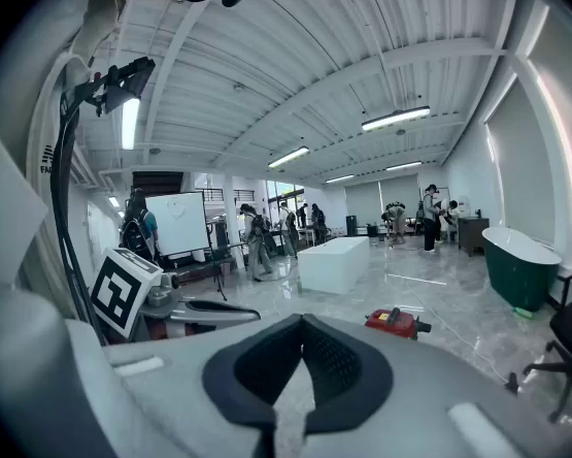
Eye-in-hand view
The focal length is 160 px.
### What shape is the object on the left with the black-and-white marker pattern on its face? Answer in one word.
Cube

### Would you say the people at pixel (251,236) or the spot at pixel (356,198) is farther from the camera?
The spot at pixel (356,198)

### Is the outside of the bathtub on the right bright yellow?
No, the outside of the bathtub is dark green.

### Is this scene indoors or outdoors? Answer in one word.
Indoors

